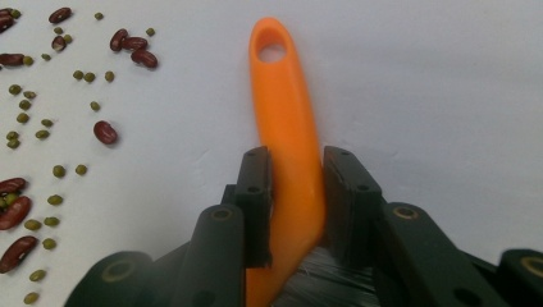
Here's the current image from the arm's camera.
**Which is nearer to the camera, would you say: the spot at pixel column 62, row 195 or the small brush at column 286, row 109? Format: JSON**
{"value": "small brush at column 286, row 109"}

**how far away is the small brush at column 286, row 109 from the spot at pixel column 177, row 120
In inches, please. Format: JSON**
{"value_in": 2.4}

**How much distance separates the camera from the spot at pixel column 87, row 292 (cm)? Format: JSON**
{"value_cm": 5.1}

